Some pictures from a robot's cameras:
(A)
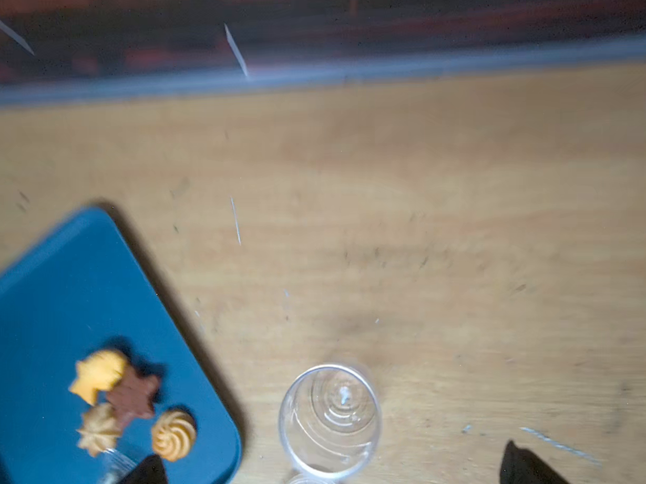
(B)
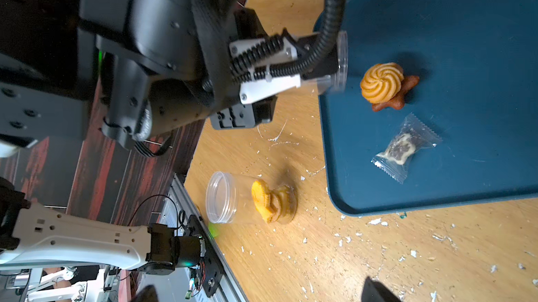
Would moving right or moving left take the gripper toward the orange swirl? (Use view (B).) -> Right.
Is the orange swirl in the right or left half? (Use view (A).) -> Left.
